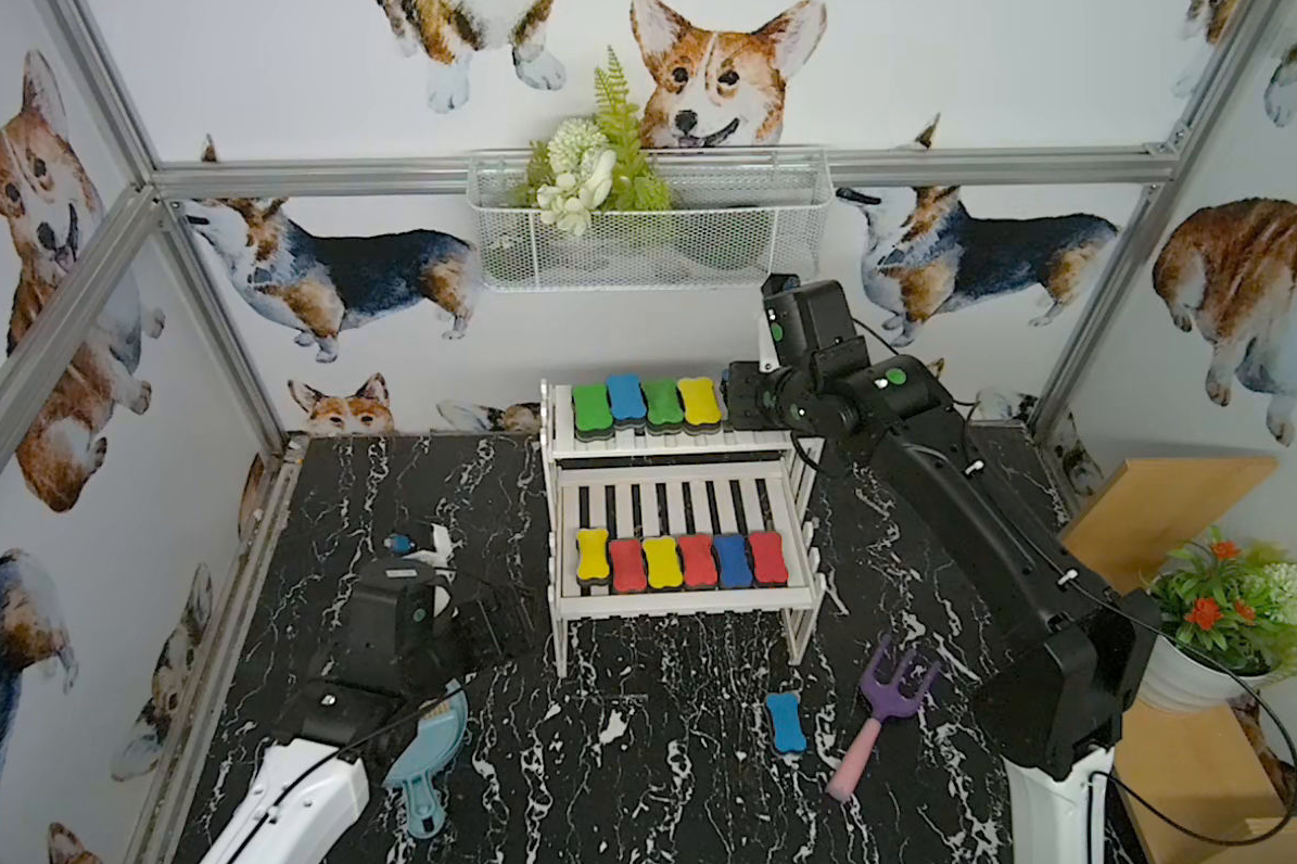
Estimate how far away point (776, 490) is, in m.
0.996
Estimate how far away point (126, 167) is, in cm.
90.5
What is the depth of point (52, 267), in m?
0.792
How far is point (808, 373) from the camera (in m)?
0.670
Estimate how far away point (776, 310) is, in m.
0.670
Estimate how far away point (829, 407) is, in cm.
61.9
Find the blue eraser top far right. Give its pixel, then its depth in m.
(788, 735), 0.918 m
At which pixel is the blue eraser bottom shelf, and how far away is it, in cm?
(734, 570), 89.6 cm
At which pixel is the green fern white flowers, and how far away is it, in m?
(580, 163), 0.814 m
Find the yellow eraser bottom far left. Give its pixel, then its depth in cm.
(592, 543), 93.2 cm
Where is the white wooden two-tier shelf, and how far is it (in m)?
(655, 509), 0.978 m
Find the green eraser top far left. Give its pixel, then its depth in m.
(590, 411), 0.869 m
